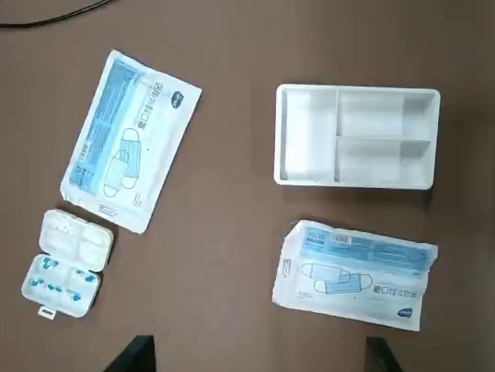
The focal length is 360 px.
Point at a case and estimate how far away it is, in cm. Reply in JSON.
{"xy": [62, 281], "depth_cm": 57.6}
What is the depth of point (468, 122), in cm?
54.6
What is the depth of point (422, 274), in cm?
56.9
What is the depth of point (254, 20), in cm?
53.1
